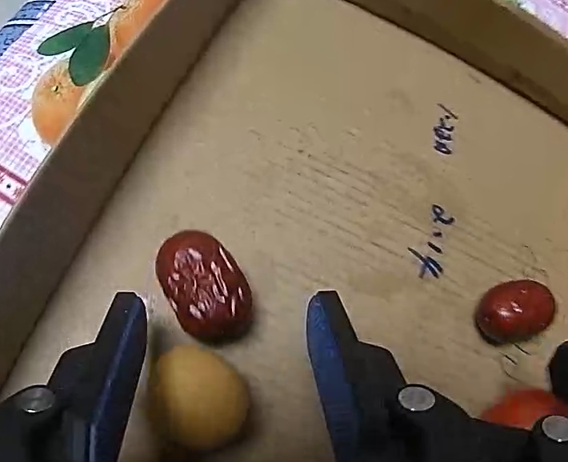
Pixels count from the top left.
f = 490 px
1. In this picture, how far from the camera is point (514, 89)? Reply in plain English.
Its depth is about 21cm.
2. From point (111, 188), how far is point (90, 283)? Reply in plain English.
Around 3cm, point to point.
3. Point (476, 275) further away than point (90, 283)? (yes/no)
Yes
4. What's the depth of point (342, 171) in this frame? Reply in plain English.
The depth is 17cm.
5. From where this photo was taken, how far away is point (158, 138)? Reply in plain English.
About 16cm from the camera.
6. What's the camera depth reading for point (441, 265)? Reply in plain English.
Approximately 17cm.
